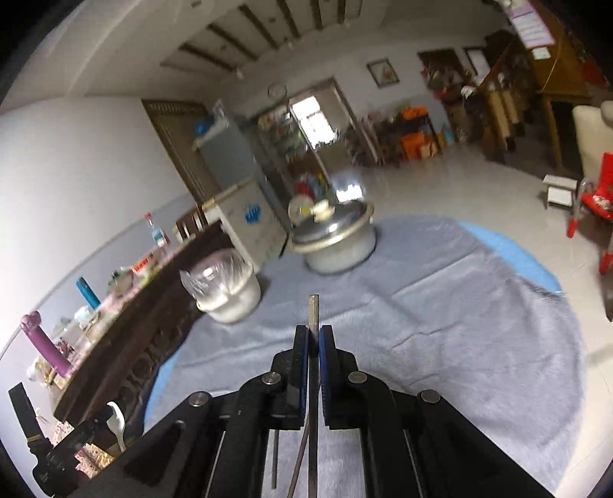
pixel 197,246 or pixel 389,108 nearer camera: pixel 197,246
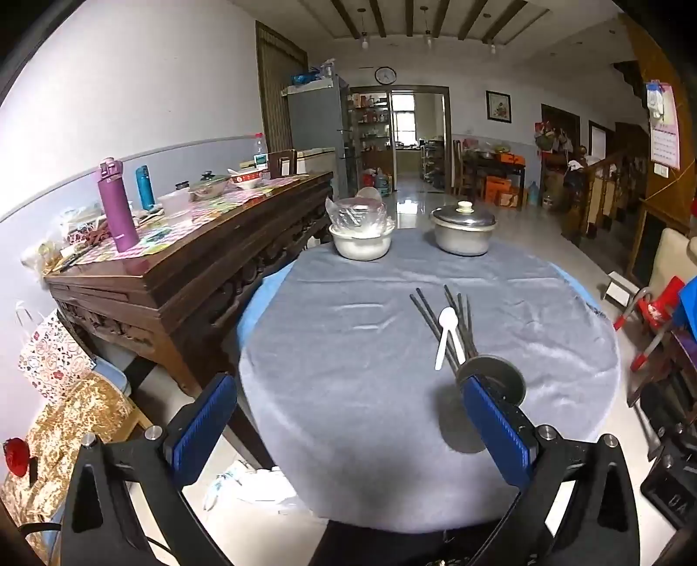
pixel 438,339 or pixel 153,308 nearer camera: pixel 153,308
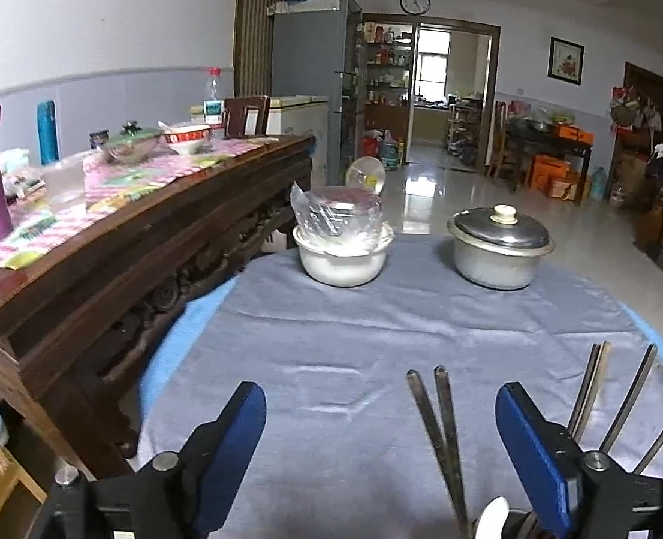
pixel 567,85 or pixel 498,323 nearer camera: pixel 498,323
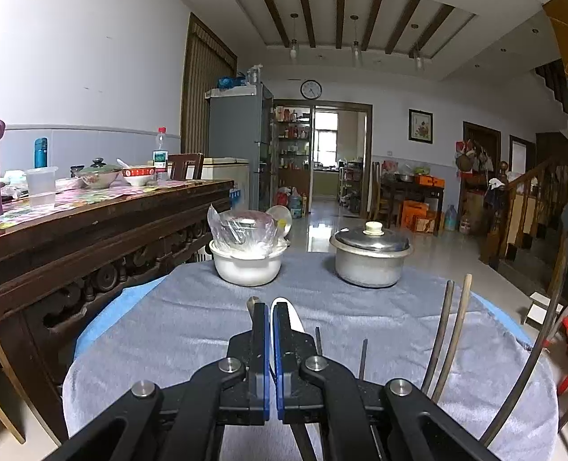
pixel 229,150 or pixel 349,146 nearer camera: pixel 229,150
